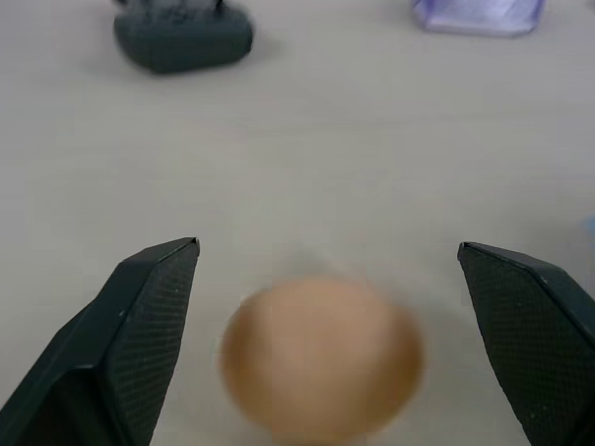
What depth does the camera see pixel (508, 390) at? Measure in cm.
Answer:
7.6 centimetres.
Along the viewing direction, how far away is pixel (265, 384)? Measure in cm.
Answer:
9.2 centimetres.
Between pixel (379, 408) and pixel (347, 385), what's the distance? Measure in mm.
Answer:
10 millimetres.
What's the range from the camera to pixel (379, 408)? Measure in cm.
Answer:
9.0 centimetres.
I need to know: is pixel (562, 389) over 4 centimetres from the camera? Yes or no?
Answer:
Yes.
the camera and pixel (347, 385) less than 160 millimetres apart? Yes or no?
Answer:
Yes.
